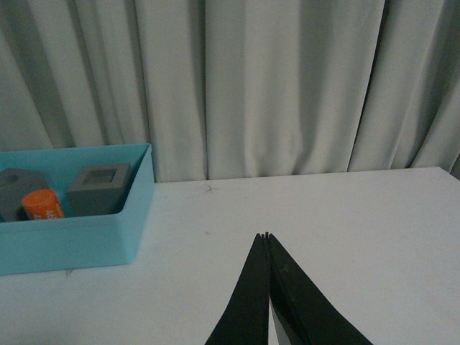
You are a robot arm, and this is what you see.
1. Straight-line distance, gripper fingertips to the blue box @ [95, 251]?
~15.3 in.
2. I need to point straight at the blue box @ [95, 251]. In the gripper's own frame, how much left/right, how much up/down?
Left 8.1 in / down 9.2 in.
